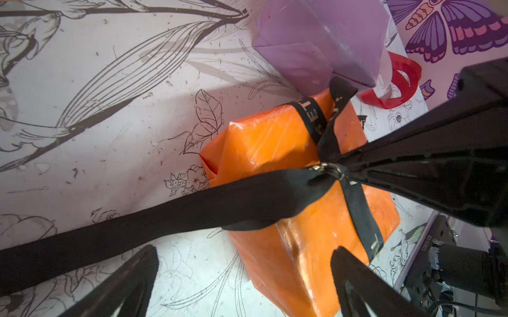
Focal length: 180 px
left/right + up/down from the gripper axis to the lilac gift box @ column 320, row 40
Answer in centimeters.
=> 7.6 right, 10.5 up
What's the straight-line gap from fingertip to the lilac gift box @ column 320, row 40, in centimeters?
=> 19.7
